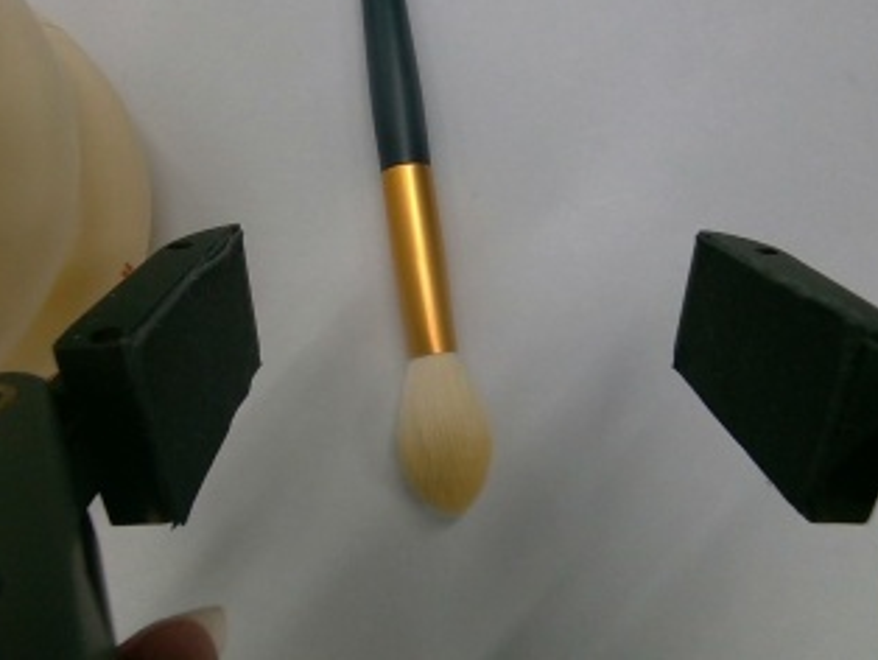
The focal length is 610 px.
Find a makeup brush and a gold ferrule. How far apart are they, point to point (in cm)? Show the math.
Makeup brush: pixel (443, 429), depth ≈ 13.6 cm
Gold ferrule: pixel (409, 202), depth ≈ 14.8 cm
Difference in the image plane ≈ 5.4 cm
Depth difference = 14.8 - 13.6 = 1.2 cm
Distance = √(difference in the image plane² + depth difference²) = √(5.4² + 1.2²) = 5.5 cm
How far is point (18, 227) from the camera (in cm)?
9.6
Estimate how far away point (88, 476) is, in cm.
7.6
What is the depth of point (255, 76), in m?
0.155
